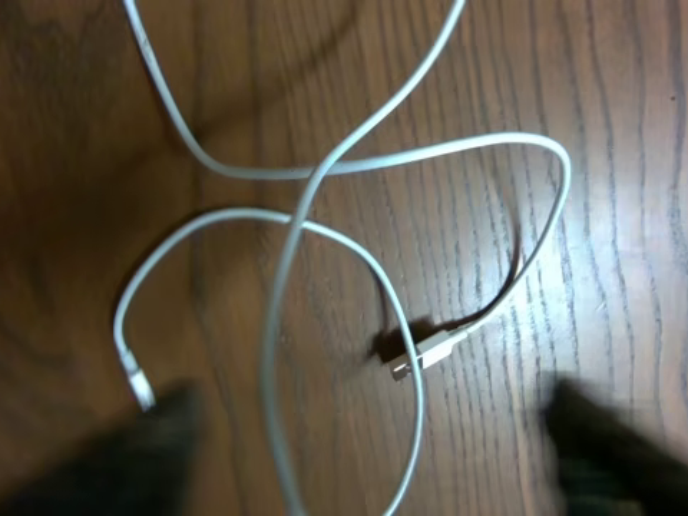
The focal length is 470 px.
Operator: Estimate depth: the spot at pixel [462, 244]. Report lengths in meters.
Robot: 0.181
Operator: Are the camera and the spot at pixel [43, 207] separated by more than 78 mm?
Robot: Yes
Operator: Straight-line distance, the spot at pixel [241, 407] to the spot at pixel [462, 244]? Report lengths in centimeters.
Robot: 11.0
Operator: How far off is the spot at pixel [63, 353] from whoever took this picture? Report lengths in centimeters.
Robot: 17.9
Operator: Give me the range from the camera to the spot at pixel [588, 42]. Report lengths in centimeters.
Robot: 17.0
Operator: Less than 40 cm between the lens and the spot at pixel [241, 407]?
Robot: Yes
